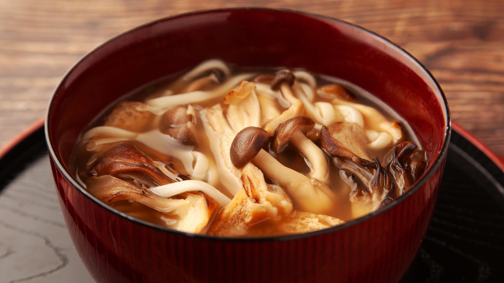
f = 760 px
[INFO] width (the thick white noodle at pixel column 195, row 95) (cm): 0.5
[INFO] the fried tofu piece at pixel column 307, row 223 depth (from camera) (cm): 23.5
